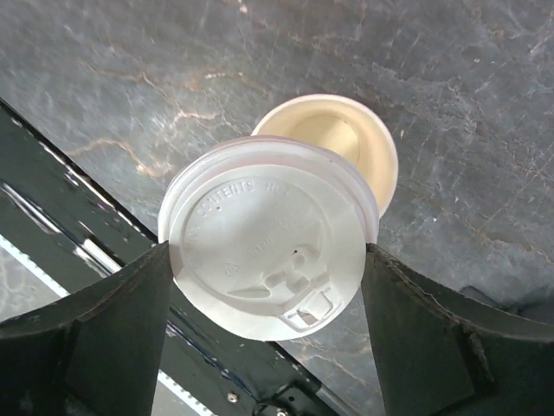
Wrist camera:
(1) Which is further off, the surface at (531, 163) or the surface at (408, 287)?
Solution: The surface at (531, 163), I'd say.
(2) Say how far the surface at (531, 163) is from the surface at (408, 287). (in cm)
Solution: Looks like 27 centimeters.
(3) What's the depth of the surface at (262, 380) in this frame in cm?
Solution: I'd say 39 centimeters.
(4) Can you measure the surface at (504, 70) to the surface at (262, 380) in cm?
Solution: That's roughly 36 centimeters.
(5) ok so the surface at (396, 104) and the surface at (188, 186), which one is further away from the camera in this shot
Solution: Farther: the surface at (396, 104)
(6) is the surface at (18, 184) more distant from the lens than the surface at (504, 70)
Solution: yep
